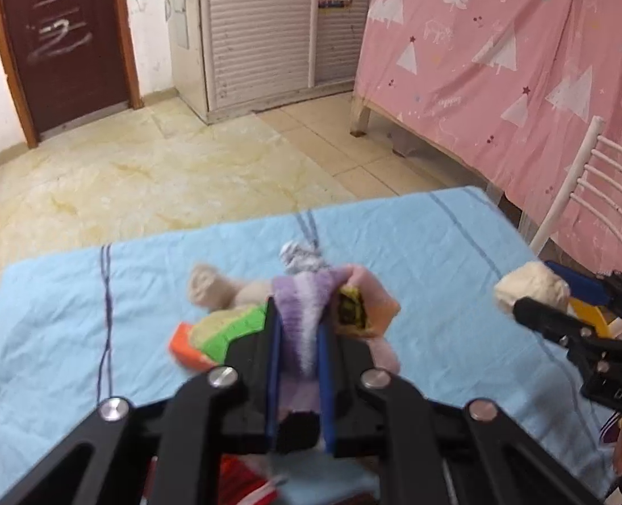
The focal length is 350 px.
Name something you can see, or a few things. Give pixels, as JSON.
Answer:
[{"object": "white chair", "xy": [604, 188]}]

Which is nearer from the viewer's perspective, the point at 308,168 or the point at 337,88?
the point at 308,168

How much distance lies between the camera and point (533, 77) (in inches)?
40.87

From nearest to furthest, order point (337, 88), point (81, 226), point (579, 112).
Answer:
point (579, 112), point (81, 226), point (337, 88)

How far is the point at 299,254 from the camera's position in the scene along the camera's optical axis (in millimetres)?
297

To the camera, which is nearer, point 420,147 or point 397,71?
point 397,71

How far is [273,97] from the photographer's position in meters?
2.098

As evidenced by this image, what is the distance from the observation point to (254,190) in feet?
5.120

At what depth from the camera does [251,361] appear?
8.7cm

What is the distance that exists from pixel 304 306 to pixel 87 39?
2.465m

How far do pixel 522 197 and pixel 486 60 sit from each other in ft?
1.918

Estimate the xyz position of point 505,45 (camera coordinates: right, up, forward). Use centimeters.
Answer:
(79.8, 81.5, 107.0)

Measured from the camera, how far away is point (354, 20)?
2056 mm

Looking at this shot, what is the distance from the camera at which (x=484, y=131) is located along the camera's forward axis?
1286mm

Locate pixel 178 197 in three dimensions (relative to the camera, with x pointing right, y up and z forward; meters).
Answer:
(-0.605, 0.248, 1.505)

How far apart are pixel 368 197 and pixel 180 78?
1.510 m

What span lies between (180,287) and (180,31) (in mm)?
2040

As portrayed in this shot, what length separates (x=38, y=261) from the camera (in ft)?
0.938
